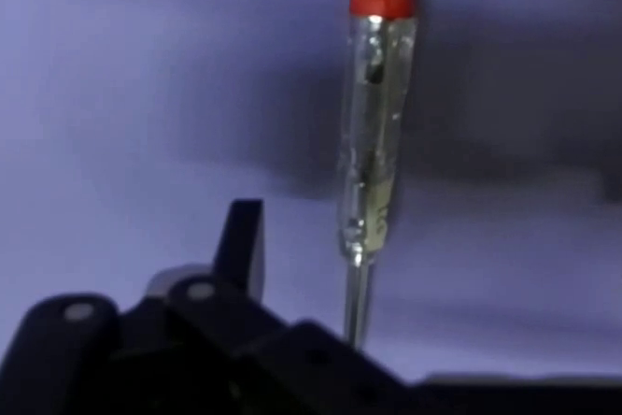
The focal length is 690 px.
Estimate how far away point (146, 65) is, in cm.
17.6
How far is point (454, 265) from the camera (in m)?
0.196
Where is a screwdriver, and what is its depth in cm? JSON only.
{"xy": [379, 118], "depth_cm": 16.8}
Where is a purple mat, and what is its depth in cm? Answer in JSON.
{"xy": [2, 45], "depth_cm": 17.5}
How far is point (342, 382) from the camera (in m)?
0.087
